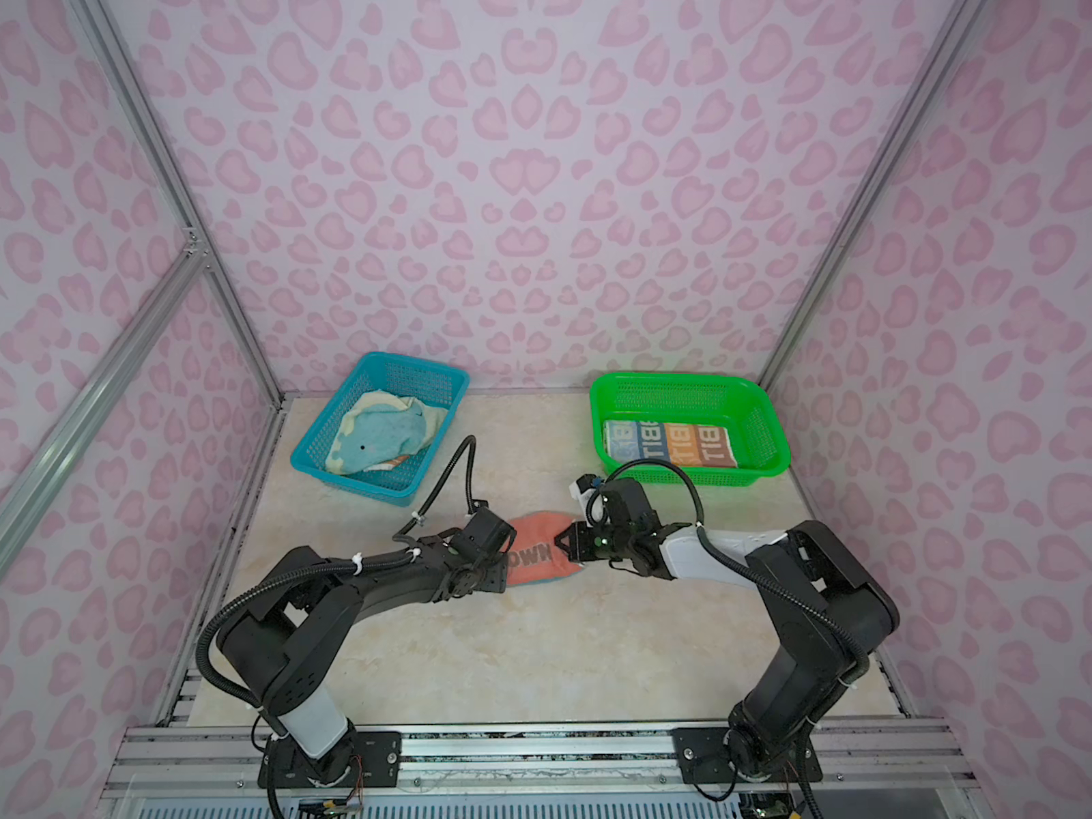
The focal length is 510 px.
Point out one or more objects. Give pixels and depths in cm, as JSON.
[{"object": "teal yellow hippo towel", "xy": [384, 428], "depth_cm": 109.4}, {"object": "aluminium base rail", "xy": [513, 774], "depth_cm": 73.8}, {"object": "teal plastic basket", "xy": [443, 388], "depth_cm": 115.6}, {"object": "left diagonal aluminium strut", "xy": [31, 493], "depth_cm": 58.3}]
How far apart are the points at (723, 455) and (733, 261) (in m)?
0.392
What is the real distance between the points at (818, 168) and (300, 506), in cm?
113.5
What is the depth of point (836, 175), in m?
0.885
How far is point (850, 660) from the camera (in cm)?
46.8
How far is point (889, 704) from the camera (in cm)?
80.0
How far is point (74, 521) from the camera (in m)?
0.688
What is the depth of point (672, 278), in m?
1.039
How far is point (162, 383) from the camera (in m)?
0.871
